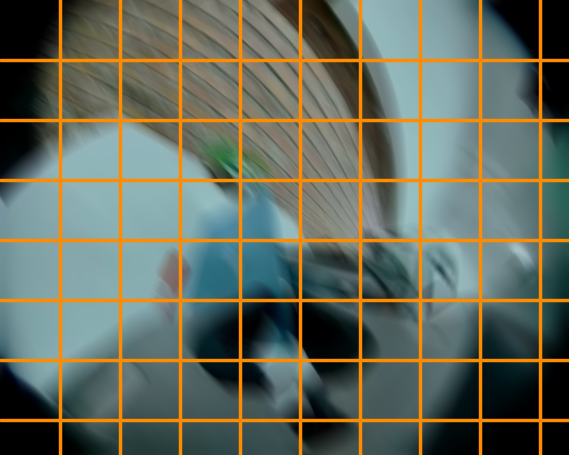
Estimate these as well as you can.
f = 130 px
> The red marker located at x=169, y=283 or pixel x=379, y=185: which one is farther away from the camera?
pixel x=379, y=185
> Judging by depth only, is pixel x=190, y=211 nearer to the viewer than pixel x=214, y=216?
yes
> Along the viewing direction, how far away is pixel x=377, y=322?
4.8 cm
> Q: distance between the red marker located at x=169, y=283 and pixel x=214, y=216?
17.7 cm
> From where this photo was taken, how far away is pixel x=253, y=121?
41.2 cm
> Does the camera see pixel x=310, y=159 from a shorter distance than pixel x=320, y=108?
no
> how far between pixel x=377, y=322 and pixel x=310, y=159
66.1 cm
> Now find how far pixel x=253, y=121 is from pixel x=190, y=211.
39.8 cm
